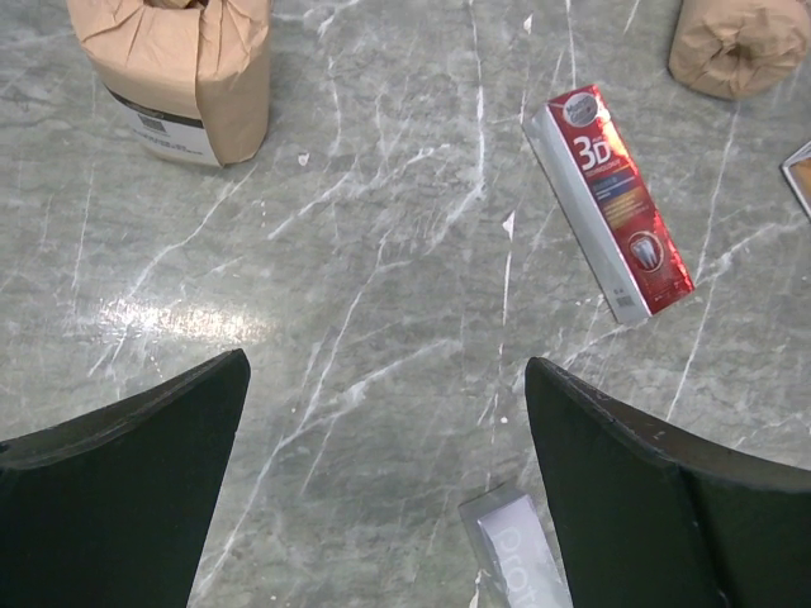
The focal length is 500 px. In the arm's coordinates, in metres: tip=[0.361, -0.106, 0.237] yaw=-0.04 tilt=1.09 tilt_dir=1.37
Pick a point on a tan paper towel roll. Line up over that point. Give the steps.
Tan paper towel roll: pixel (186, 72)
Where the gripper would land: (305, 385)
Offset right in the picture: about -0.080 m
Offset up in the picture: about 0.153 m
Picture right, in the arm's axes = (cos(yaw), sin(yaw)) = (cos(-0.04), sin(-0.04)) = (0.999, -0.040)
Picture up, in the arm's axes = (-sin(yaw), cos(yaw)) = (0.040, 0.999)
Move = offset right * picture right + offset up * picture up = -0.080 * (0.999, -0.040) + 0.153 * (0.040, 0.999) = (-0.074, 0.156) m
Target = tip + move = (0.361, -0.106) + (-0.074, 0.156) = (0.287, 0.050) m
Distance to move = sqrt((-0.074)^2 + 0.156^2) = 0.173 m
Lined up already (within 0.02 m)? 0.173 >= 0.02, so no
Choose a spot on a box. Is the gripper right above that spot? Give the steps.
Box: pixel (617, 224)
Where the gripper would land: (305, 385)
Offset right in the picture: about 0.241 m
Offset up in the picture: about 0.133 m
Picture right, in the arm's axes = (cos(yaw), sin(yaw)) = (cos(-0.04), sin(-0.04)) = (0.999, -0.040)
Picture up, in the arm's axes = (-sin(yaw), cos(yaw)) = (0.040, 0.999)
Move = offset right * picture right + offset up * picture up = 0.241 * (0.999, -0.040) + 0.133 * (0.040, 0.999) = (0.246, 0.123) m
Target = tip + move = (0.361, -0.106) + (0.246, 0.123) = (0.607, 0.017) m
Distance to move = sqrt(0.246^2 + 0.123^2) = 0.275 m
Lined up (within 0.02 m)? 0.275 >= 0.02, so no
